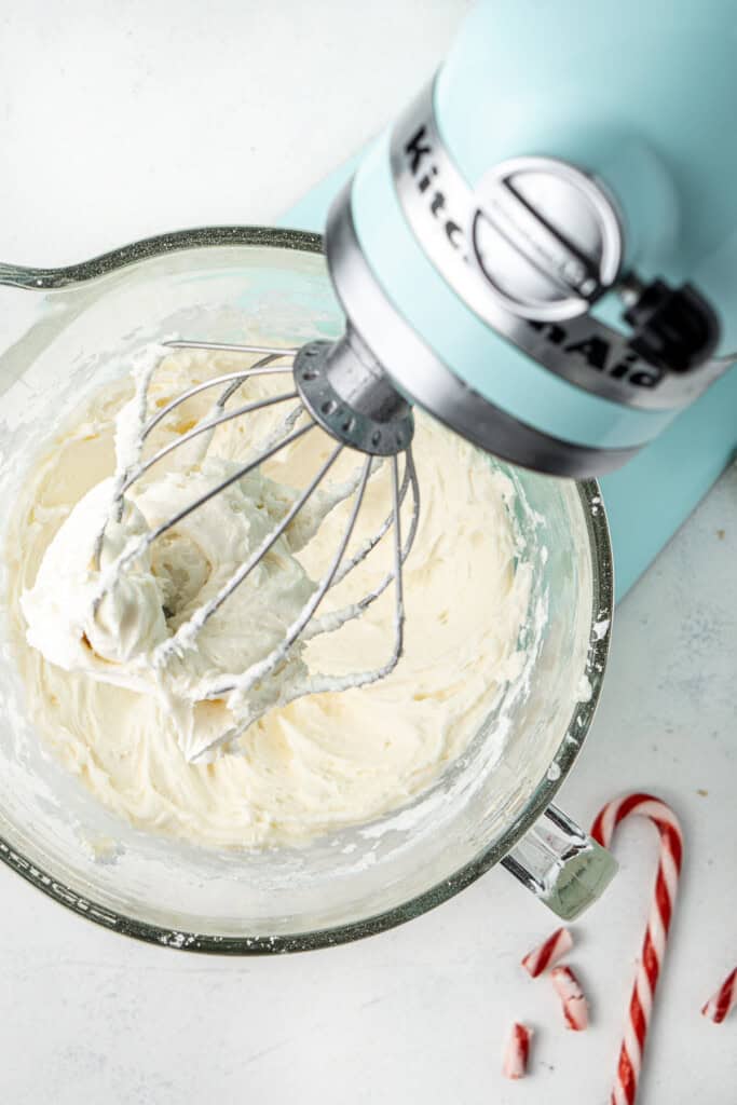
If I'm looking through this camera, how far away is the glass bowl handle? ~0.709 m
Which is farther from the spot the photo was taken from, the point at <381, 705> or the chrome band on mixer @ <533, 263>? The point at <381, 705>
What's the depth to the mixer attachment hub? ~0.515 m
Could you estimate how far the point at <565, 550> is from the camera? ~0.715 m
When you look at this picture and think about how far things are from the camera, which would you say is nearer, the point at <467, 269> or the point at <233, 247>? The point at <467, 269>
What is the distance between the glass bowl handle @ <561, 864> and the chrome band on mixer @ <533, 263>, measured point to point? ~0.328 m
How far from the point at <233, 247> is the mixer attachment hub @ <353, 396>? ~0.191 m
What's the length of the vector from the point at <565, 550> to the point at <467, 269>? ~0.262 m
